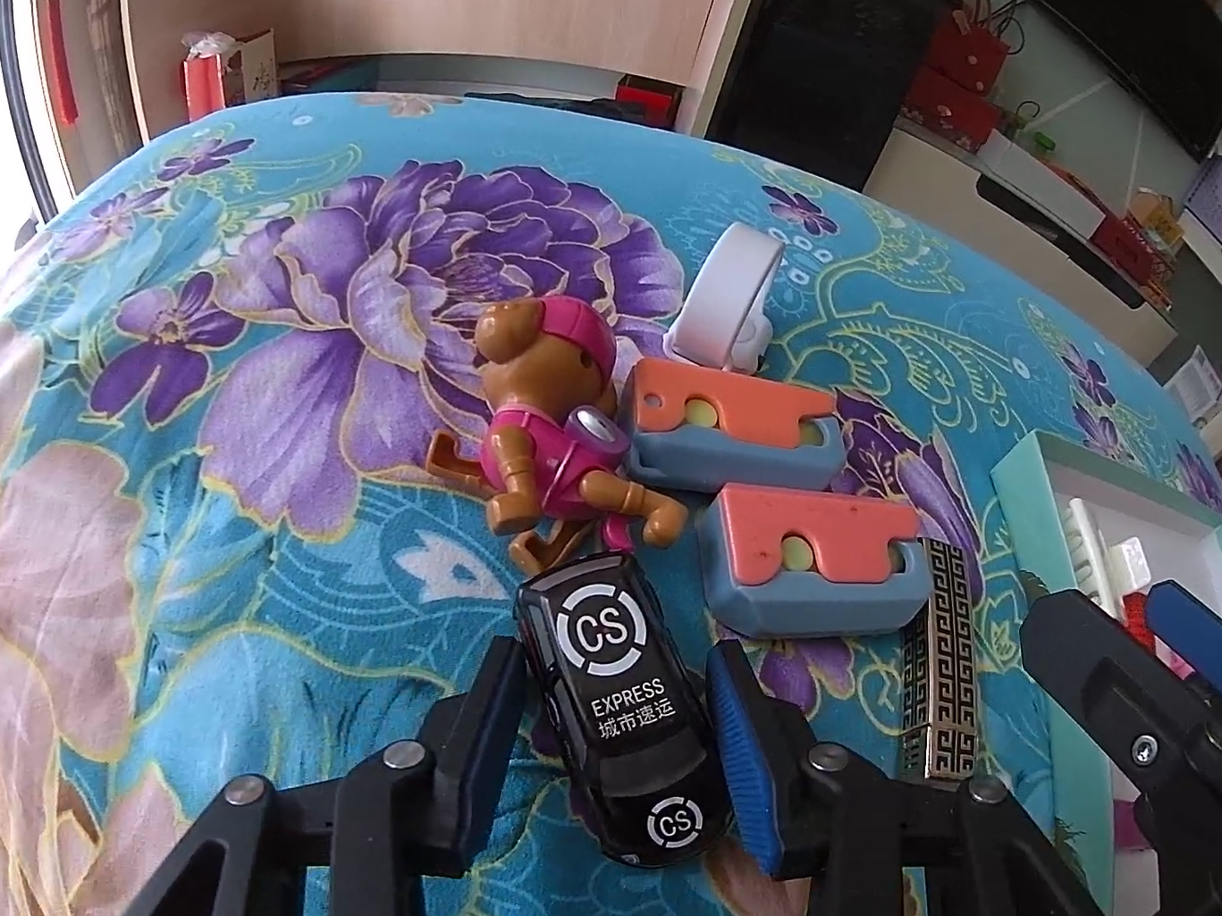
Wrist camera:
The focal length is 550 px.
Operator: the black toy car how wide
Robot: Approx. 29mm
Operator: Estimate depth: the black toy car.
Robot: Approx. 103mm
